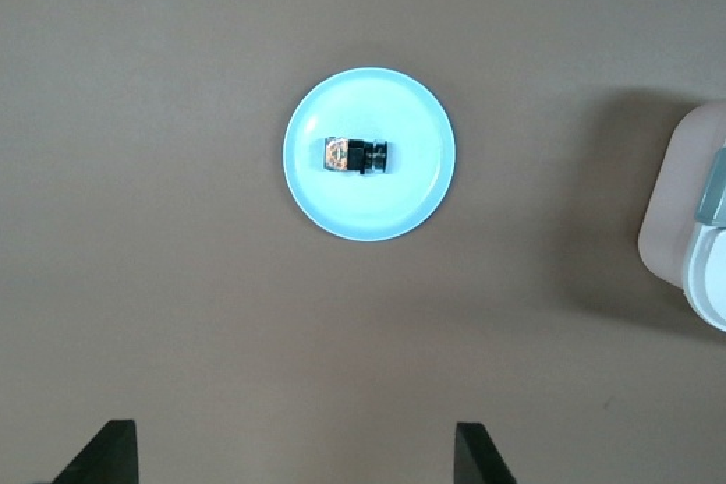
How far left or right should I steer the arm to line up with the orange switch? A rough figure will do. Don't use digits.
Right thirty-five millimetres.
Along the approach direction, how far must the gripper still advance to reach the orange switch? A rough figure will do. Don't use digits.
Four hundred twenty millimetres.
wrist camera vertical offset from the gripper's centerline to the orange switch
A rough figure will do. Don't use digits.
Up one hundred twenty-one millimetres.
